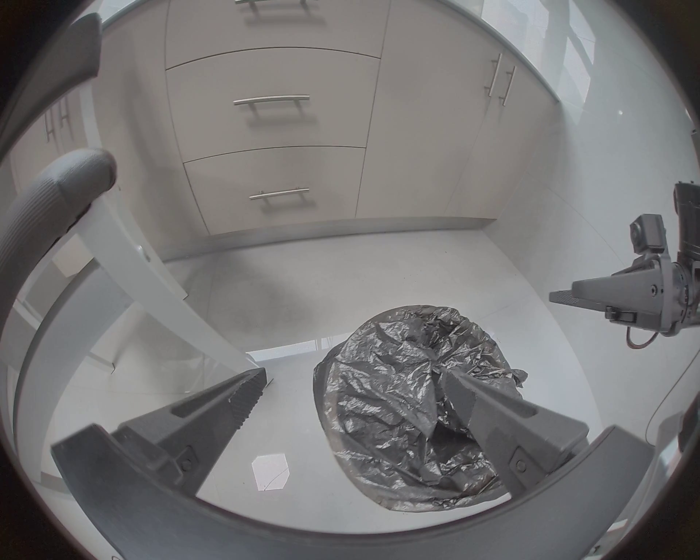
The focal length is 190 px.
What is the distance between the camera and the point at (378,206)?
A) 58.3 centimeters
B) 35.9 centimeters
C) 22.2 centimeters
A)
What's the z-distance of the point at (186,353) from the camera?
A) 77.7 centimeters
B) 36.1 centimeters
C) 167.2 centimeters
B)
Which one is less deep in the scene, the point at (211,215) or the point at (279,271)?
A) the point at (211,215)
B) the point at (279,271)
A)
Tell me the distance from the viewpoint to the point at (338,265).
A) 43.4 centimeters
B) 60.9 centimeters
B)
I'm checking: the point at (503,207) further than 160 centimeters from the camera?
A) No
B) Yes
A)
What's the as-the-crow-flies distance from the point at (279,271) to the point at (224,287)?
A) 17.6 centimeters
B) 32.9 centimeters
A)
